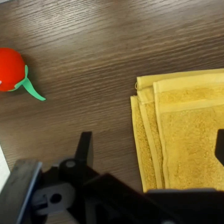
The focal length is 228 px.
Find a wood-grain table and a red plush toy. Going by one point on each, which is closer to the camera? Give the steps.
Wood-grain table: pixel (85, 56), depth ≈ 28.4 cm
Red plush toy: pixel (1, 68), depth ≈ 24.9 cm
Comparison: 24.9 < 28.4
Closer: red plush toy
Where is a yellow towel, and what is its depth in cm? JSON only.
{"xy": [210, 124], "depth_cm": 28.8}
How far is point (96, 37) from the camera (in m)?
0.279
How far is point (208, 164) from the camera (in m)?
0.297
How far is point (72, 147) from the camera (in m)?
0.308
